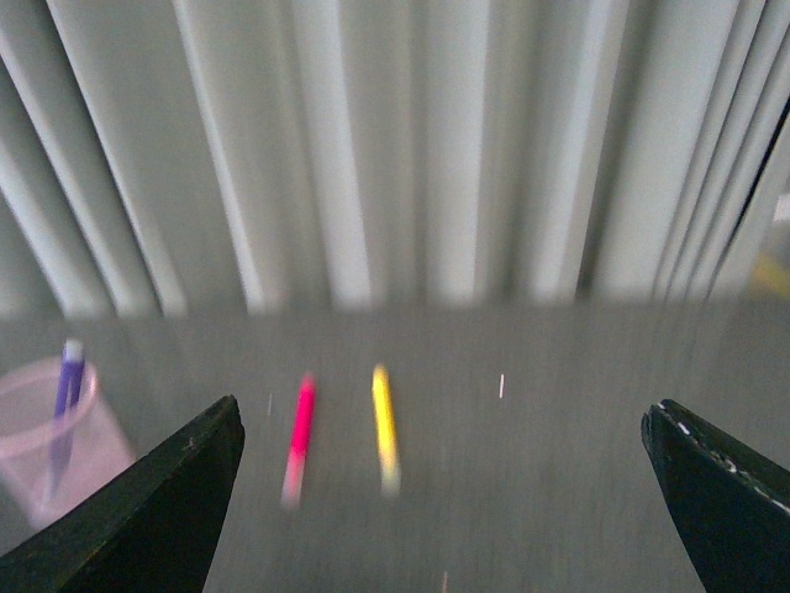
<question>To aim at the cup at pixel (89,431), must I shift up or down in what my camera sees?</question>
<answer>down</answer>
<question>Tell me how far the end effector's fingertips are from the pink pen at pixel (300,441).</question>
<answer>38.5 centimetres</answer>
<question>Is the cup at pixel (89,431) left or right of the robot hand?</question>
<answer>left</answer>
<question>how far ahead of the gripper tips is the cup at pixel (89,431) along its axis</question>
<answer>20.7 centimetres</answer>
